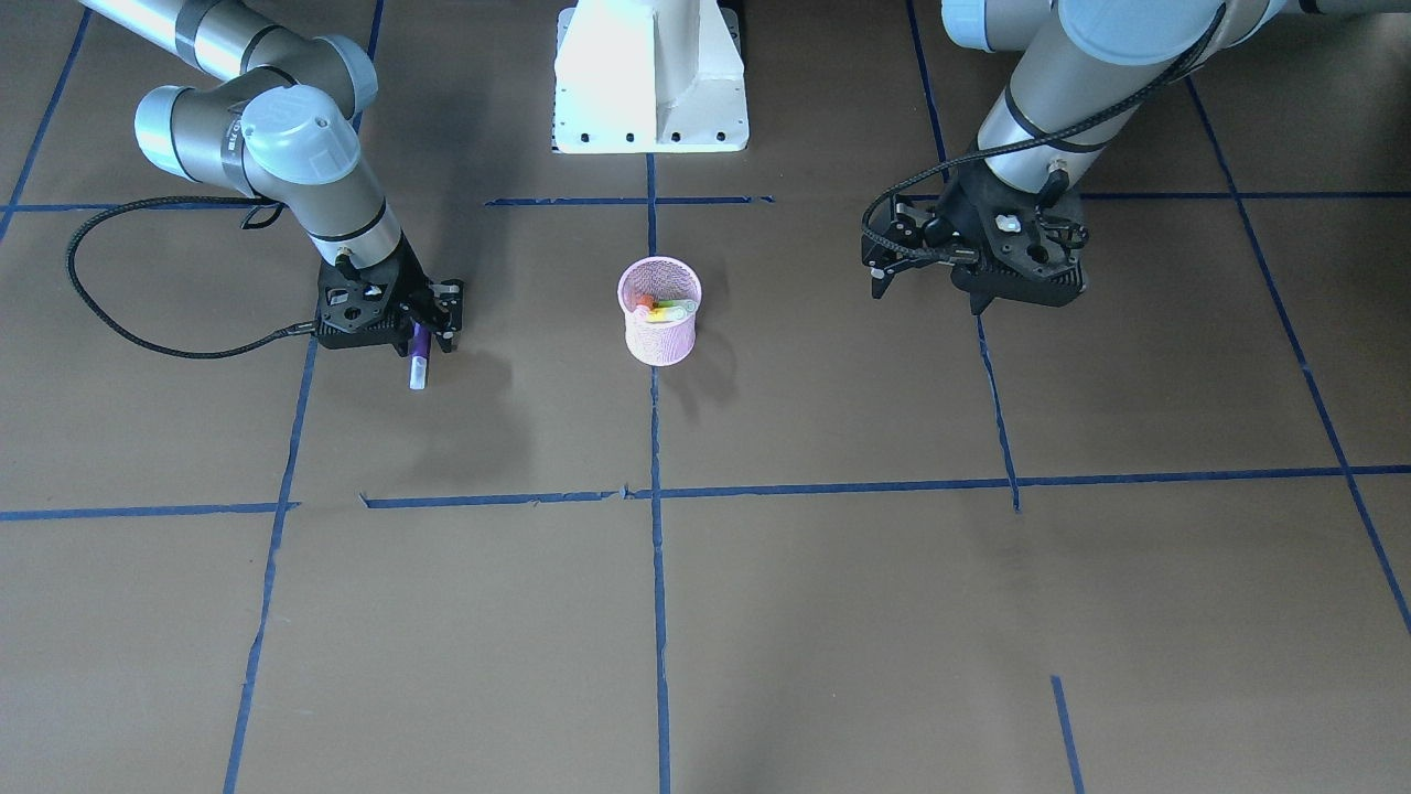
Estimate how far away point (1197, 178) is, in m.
1.062
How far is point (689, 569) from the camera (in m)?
0.803
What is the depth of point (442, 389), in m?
0.875
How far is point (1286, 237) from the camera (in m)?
1.018
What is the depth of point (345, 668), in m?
0.749
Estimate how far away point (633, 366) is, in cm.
89.3
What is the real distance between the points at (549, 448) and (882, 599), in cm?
39.6
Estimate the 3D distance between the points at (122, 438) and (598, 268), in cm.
55.7
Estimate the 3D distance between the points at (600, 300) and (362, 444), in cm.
31.7
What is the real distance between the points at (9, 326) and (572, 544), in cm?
70.7
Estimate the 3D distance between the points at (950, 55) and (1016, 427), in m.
0.595
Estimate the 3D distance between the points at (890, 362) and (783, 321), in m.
0.138
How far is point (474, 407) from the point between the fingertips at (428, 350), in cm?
9.0
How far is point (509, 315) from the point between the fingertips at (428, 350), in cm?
10.2
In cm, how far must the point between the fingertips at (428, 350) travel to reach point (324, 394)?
12.3
